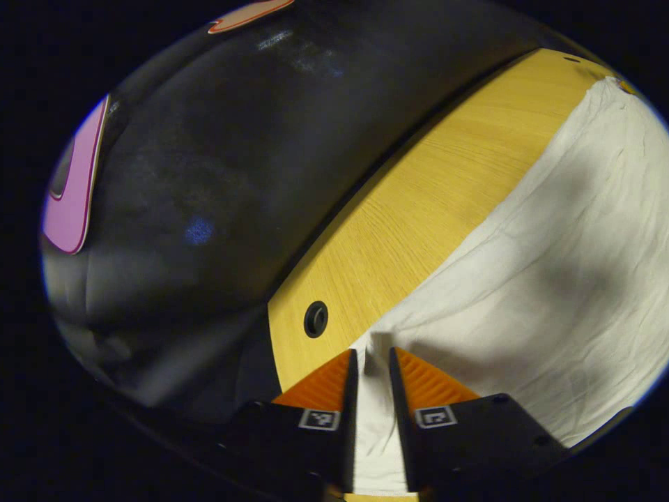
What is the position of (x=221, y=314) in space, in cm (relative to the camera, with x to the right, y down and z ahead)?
(-23.9, 14.4, 40.6)

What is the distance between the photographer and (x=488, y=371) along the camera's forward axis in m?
0.09

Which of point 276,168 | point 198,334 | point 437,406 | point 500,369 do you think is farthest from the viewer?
point 198,334

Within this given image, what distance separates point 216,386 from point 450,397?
590 millimetres

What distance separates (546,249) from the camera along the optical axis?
0.09 metres

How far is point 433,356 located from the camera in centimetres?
12.1

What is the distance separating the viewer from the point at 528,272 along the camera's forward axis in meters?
0.09

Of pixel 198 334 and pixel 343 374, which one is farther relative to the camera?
pixel 198 334

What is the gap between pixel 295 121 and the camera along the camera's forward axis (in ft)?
0.67

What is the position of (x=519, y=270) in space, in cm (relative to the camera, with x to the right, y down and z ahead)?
(11.0, 1.3, 9.9)

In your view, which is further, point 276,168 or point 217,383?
point 217,383

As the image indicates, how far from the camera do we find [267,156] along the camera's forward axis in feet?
0.75

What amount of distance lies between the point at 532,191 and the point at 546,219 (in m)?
0.03

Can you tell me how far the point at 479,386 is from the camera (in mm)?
85

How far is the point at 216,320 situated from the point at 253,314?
0.09 meters

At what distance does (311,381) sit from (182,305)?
0.39 metres

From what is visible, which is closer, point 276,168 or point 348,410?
point 348,410

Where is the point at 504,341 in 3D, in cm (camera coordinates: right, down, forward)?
(9.3, 5.9, 8.8)

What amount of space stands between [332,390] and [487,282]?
11.3cm

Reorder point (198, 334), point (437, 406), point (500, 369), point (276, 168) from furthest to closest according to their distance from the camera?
point (198, 334), point (276, 168), point (500, 369), point (437, 406)

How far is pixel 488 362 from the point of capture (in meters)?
0.09

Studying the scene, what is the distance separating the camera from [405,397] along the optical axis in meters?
0.07

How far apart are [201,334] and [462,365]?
1.583ft
